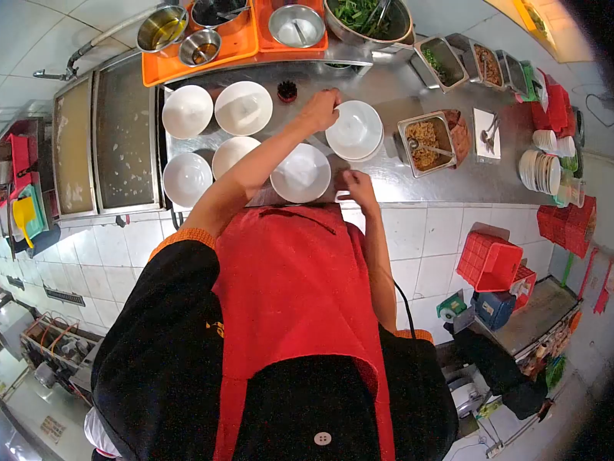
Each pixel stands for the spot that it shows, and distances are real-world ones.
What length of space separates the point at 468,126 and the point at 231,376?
0.951m

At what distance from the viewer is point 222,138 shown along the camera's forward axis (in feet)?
2.085

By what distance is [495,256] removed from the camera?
167.6cm

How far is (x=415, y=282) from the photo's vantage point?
185.4 cm

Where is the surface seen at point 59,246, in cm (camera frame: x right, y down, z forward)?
(-252.8, 16.6, 141.6)

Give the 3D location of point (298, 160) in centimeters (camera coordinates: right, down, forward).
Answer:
(-2.0, -19.2, 63.6)

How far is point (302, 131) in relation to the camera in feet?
1.450

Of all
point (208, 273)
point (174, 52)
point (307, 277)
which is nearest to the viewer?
point (208, 273)

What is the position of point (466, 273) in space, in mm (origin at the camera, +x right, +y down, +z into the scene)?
(1481, 386, 1793)

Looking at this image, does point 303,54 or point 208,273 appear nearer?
point 208,273

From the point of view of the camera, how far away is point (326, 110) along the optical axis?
465mm

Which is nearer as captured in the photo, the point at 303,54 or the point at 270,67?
the point at 303,54

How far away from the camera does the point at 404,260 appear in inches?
70.14

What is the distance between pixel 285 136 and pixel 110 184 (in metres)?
0.684

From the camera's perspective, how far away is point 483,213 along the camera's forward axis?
5.582ft

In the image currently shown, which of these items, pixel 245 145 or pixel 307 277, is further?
pixel 245 145

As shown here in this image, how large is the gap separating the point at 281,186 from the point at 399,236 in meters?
1.325

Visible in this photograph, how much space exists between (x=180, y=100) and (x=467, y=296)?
266.7cm

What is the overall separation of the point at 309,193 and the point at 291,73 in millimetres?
368

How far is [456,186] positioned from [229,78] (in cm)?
82.5

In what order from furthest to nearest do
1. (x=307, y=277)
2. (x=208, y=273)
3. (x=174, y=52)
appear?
(x=174, y=52), (x=307, y=277), (x=208, y=273)

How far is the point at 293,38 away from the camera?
1.448 feet

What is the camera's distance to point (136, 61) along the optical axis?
1.693 ft
